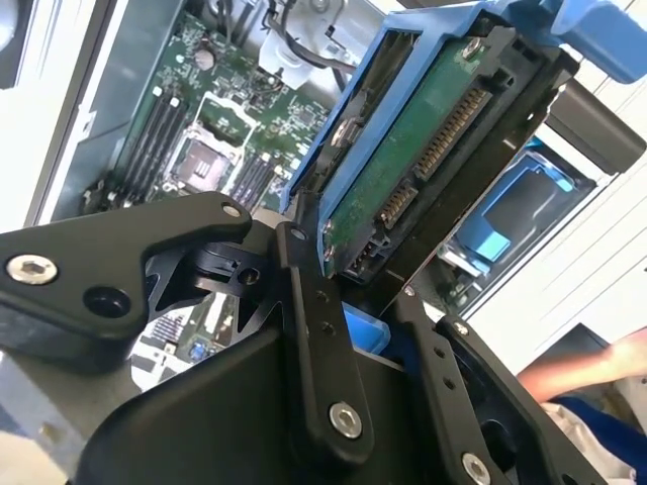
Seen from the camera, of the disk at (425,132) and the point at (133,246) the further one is the disk at (425,132).
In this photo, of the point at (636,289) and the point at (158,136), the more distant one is the point at (636,289).
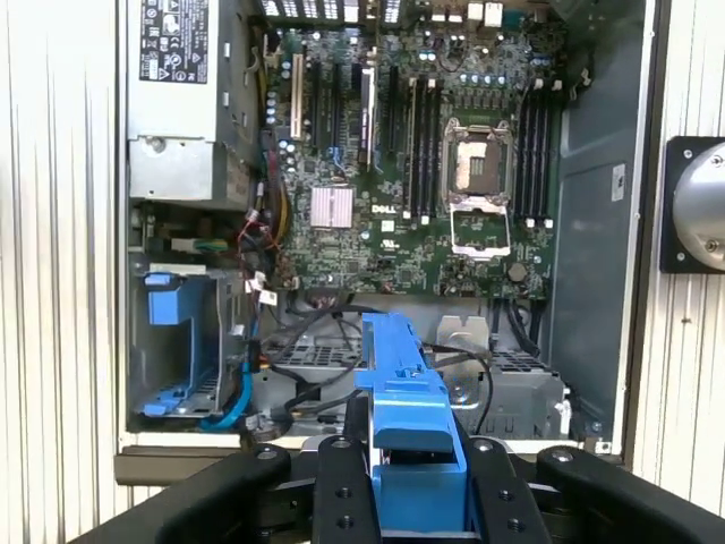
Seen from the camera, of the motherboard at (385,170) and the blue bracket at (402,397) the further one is the motherboard.
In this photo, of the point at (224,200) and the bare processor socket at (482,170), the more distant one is the bare processor socket at (482,170).
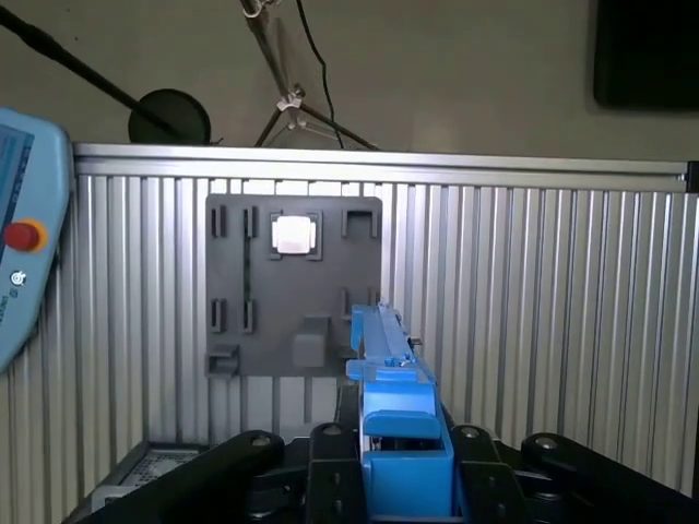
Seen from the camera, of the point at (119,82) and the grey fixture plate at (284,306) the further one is the point at (119,82).
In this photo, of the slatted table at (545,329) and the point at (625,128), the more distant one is the point at (625,128).
